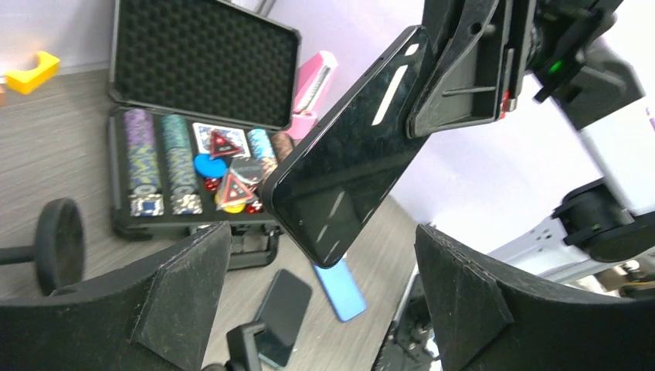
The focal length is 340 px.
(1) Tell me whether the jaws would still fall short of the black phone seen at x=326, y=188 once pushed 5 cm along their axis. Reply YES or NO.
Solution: NO
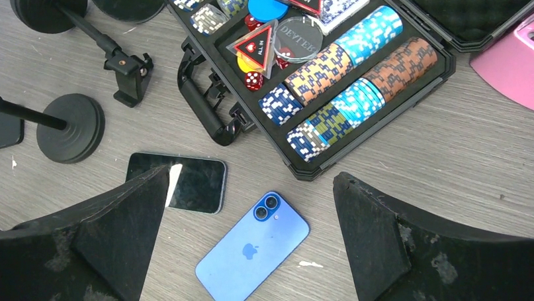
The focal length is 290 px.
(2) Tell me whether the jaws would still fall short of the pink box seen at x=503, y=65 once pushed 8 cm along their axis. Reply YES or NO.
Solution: YES
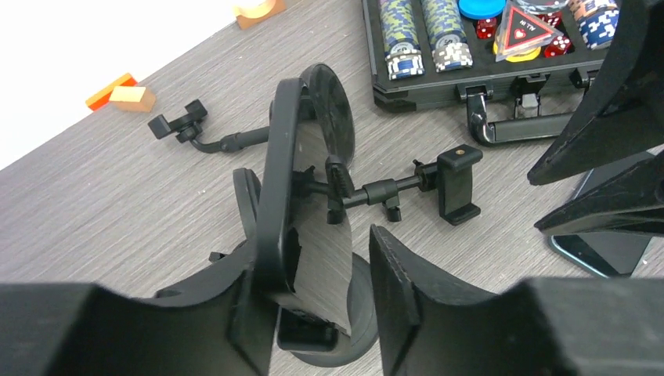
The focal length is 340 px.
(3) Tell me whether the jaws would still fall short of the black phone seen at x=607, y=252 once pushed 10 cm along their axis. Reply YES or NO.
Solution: NO
